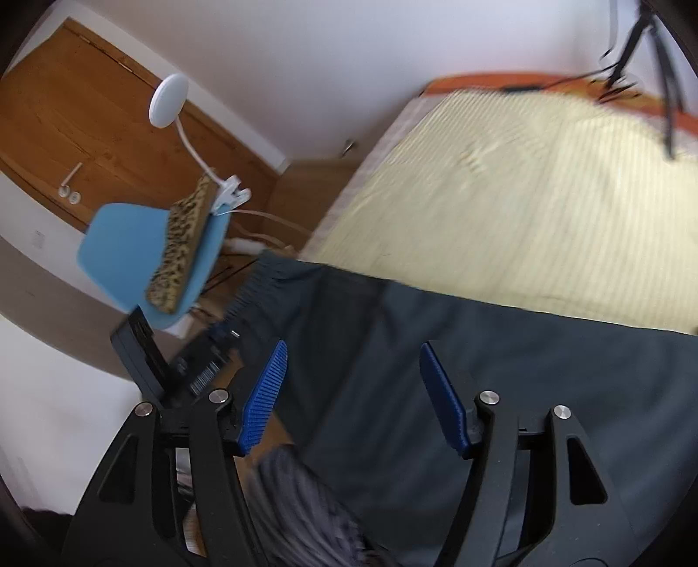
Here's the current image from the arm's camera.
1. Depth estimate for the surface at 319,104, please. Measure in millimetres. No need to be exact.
723
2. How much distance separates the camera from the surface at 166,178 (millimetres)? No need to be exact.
990
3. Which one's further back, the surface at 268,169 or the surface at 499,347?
surface at 268,169
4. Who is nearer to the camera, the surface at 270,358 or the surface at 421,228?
surface at 270,358
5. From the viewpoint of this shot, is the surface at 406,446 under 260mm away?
yes
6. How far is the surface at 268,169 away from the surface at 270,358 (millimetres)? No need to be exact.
1552
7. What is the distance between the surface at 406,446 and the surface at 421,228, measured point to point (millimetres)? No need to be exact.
209
